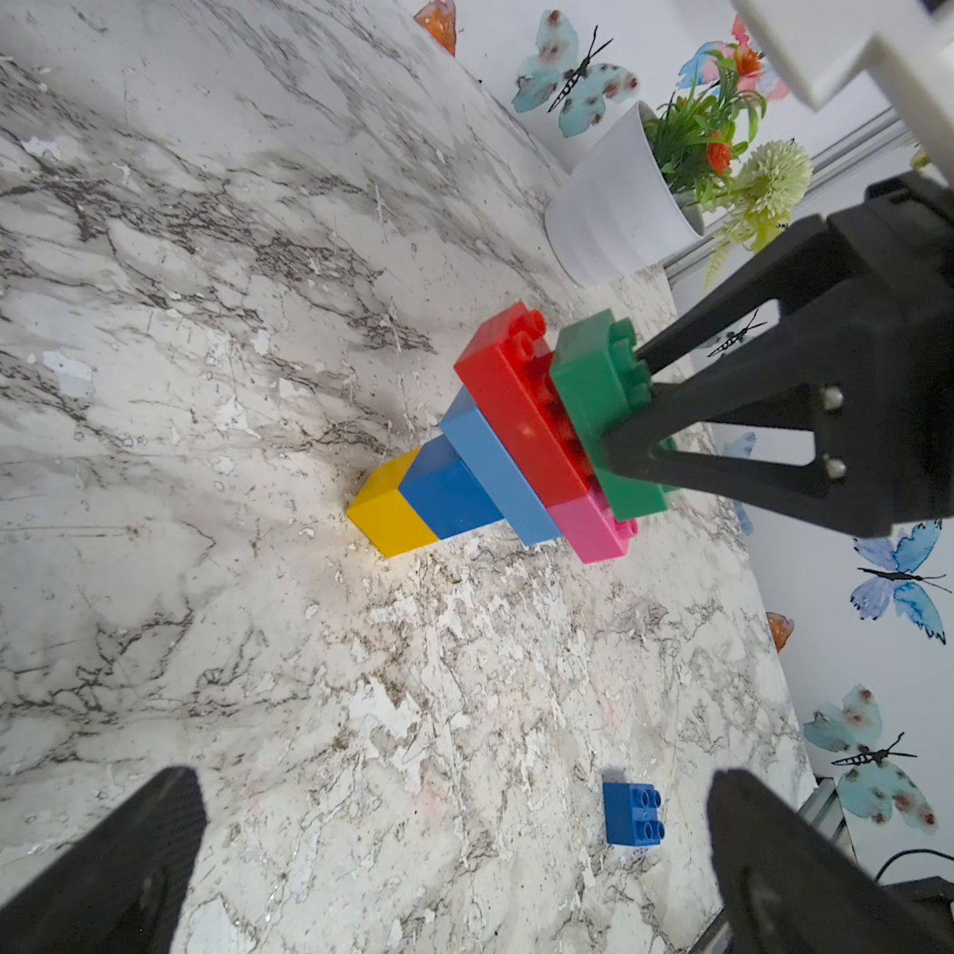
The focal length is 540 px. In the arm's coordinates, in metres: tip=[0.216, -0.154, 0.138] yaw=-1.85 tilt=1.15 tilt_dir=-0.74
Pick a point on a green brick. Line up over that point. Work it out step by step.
Green brick: at (599, 375)
Going straight down, the gripper lands at: (173, 791)
Offset right in the picture: about 0.045 m
Offset up in the picture: about 0.101 m
Picture right, in the arm's axes = (cos(yaw), sin(yaw)) = (cos(-1.85), sin(-1.85)) = (-0.276, -0.961)
Picture up, in the arm's axes = (-sin(yaw), cos(yaw)) = (0.961, -0.276)
Move = offset right * picture right + offset up * picture up = 0.045 * (-0.276, -0.961) + 0.101 * (0.961, -0.276) = (0.085, -0.071) m
Goal = tip + move = (0.216, -0.154) + (0.085, -0.071) = (0.301, -0.225) m
Distance to move = sqrt(0.085^2 + (-0.071)^2) = 0.111 m
Lined up before moving (within 0.02 m)? 0.111 >= 0.02, so no
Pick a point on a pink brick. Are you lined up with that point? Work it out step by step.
Pink brick: at (599, 538)
Going straight down, the gripper lands at: (173, 791)
Offset right in the picture: about 0.092 m
Offset up in the picture: about 0.076 m
Picture right, in the arm's axes = (cos(yaw), sin(yaw)) = (cos(-1.85), sin(-1.85)) = (-0.276, -0.961)
Picture up, in the arm's axes = (-sin(yaw), cos(yaw)) = (0.961, -0.276)
Move = offset right * picture right + offset up * picture up = 0.092 * (-0.276, -0.961) + 0.076 * (0.961, -0.276) = (0.048, -0.109) m
Goal = tip + move = (0.216, -0.154) + (0.048, -0.109) = (0.264, -0.263) m
Distance to move = sqrt(0.048^2 + (-0.109)^2) = 0.119 m
Lined up (within 0.02 m)? 0.119 >= 0.02, so no
